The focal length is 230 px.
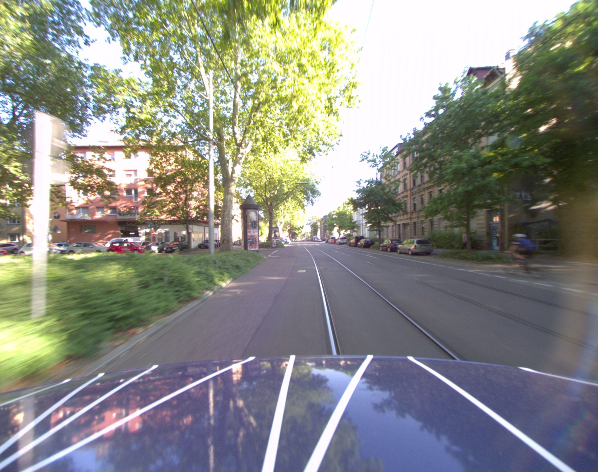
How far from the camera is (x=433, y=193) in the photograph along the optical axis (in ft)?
95.6

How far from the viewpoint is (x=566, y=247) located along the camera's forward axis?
14561 millimetres

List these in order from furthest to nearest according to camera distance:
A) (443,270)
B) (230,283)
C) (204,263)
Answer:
(443,270) → (204,263) → (230,283)

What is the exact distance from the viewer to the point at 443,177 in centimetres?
1565

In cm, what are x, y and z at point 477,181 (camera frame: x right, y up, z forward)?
(967, 296, 1275)

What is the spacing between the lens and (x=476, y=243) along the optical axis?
828 inches

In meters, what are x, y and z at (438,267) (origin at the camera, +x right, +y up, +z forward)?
(7.49, -1.72, 12.47)

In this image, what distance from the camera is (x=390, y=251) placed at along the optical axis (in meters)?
25.2

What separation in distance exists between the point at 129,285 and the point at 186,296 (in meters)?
1.51

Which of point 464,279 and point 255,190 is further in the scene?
point 255,190

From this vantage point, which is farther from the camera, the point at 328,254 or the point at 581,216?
the point at 328,254

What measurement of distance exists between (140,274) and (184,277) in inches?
44.5

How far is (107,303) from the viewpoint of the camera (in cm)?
370

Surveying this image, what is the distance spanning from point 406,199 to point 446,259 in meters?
21.4

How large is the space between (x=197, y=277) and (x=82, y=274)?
2.97m

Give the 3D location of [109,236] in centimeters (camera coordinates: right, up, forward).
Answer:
(-2907, -7, 3423)

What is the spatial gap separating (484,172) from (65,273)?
57.0ft

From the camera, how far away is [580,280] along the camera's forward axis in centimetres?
887

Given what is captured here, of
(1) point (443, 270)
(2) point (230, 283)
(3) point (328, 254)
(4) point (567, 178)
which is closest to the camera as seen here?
(2) point (230, 283)

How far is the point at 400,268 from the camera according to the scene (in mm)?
11867

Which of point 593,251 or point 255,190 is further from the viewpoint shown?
point 255,190

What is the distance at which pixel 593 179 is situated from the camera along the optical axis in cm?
1252

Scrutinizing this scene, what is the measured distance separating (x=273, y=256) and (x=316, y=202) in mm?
18196
